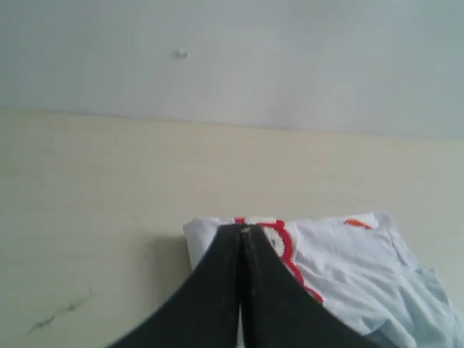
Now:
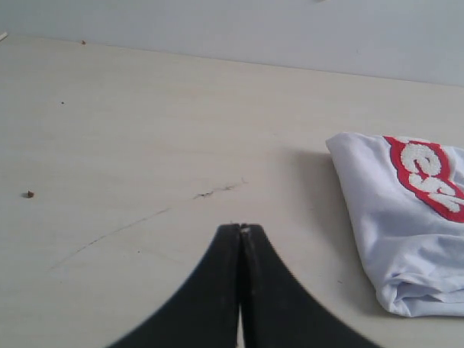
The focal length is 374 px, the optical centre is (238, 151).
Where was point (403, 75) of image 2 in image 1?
[263, 128]
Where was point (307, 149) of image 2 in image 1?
[165, 234]
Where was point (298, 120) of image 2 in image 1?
[158, 196]
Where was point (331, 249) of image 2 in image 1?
out of view
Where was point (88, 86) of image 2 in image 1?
out of view
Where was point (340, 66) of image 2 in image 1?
[205, 121]
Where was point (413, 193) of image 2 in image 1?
hidden
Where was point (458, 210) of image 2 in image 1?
hidden
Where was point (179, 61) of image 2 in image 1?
[25, 124]
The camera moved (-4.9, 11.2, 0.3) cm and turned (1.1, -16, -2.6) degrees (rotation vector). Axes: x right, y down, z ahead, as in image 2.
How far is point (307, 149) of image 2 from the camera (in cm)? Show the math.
Match in image 1: (165, 234)
Lens distortion: small
Without the rotation = (165, 234) rotated by (-1.1, 16, 2.6) degrees = (267, 239)
Disparity in y = 239 − 149 = 90 px
Pixels from centre = 239 − 151 = 88 px
Depth = (focal length × move down − pixels from centre × move ahead) ÷ disparity = (374 × 11.2 − 88 × 0.3) ÷ 90 = (4188.8 − 26.4) ÷ 90 = 4162.4 ÷ 90 = 46.2 cm
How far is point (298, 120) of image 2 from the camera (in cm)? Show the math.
Match in image 1: (158, 196)
Lens distortion: small
Without the rotation = (158, 196) rotated by (-1.1, 16, 2.6) degrees = (261, 201)
Disparity in y = 201 − 120 = 81 px
Pixels from centre = 201 − 151 = 50 px
Depth = (focal length × move down − pixels from centre × move ahead) ÷ disparity = (374 × 11.2 − 50 × 0.3) ÷ 81 = (4188.8 − 15) ÷ 81 = 4173.8 ÷ 81 = 51.5 cm
